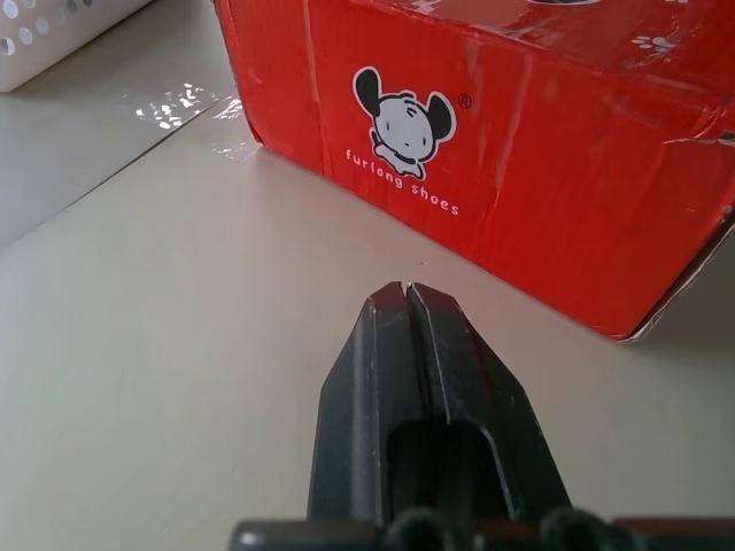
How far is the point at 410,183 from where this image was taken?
6.70 inches

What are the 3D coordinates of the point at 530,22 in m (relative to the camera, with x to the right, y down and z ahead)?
(0.043, -0.068, 0.120)

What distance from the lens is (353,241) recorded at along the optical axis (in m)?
0.18

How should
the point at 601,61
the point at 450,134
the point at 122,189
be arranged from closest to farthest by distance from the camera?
the point at 601,61
the point at 450,134
the point at 122,189

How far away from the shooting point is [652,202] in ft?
0.38

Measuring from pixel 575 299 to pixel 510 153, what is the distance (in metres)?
0.06

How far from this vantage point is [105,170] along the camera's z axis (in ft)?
0.70

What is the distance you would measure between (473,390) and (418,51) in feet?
0.35

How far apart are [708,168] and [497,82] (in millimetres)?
54

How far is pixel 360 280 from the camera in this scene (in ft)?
0.56

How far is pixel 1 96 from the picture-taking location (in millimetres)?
254

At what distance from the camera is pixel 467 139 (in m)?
0.14

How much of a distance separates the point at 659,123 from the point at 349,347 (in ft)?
0.28

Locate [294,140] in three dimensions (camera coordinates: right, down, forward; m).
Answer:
(-0.033, -0.061, 0.202)

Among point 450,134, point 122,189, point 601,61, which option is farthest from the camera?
point 122,189

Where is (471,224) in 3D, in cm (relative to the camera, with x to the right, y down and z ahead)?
(3.7, -1.9, 16.4)

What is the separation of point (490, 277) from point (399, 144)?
6.1 cm

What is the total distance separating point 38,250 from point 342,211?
125 millimetres

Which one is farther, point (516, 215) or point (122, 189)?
point (122, 189)

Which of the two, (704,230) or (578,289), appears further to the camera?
(578,289)

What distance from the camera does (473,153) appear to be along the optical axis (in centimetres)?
14.1

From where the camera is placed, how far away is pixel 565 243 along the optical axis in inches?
5.59

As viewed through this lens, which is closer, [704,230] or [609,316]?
[704,230]
